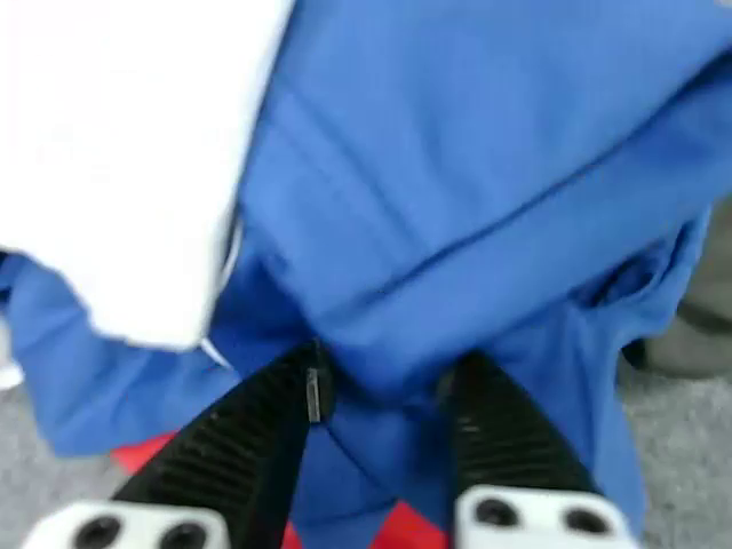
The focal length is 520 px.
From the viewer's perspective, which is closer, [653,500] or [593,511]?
[593,511]

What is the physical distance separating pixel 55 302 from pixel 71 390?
0.090 feet

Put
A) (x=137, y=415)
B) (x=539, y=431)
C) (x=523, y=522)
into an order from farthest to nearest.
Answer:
(x=137, y=415), (x=539, y=431), (x=523, y=522)

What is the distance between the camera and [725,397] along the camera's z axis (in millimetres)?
179

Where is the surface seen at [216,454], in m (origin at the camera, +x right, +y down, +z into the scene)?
(-0.023, 0.033, 0.091)

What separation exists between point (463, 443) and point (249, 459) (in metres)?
0.038

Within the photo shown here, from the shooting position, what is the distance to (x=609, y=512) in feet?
0.242

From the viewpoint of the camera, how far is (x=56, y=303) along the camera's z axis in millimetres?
159

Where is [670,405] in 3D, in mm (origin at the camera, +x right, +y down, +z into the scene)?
(110, 47, 179)

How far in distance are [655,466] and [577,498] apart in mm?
134

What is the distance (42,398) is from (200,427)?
0.092 metres

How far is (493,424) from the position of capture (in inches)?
3.80

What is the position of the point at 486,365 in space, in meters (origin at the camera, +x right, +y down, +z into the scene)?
(0.031, 0.022, 0.118)

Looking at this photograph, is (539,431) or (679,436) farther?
(679,436)

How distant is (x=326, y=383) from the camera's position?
0.122m

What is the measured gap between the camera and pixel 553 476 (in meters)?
0.084

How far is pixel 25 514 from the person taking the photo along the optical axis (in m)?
0.182

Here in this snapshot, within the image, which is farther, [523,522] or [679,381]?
[679,381]

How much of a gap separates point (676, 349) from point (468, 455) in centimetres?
11.0

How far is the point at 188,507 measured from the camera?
8.0 centimetres

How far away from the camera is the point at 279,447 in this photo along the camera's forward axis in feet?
0.314

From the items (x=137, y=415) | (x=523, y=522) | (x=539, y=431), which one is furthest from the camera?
(x=137, y=415)

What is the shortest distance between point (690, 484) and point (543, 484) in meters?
0.142
